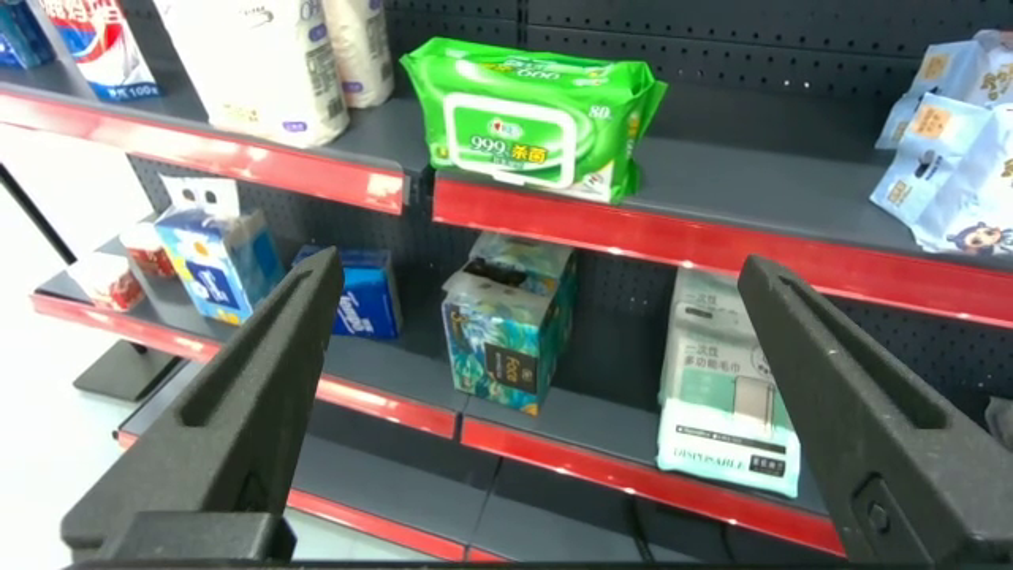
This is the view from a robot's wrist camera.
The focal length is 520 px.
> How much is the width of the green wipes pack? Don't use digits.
eleven centimetres
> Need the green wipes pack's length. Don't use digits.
twenty centimetres
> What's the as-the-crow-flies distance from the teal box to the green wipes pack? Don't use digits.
thirty-two centimetres
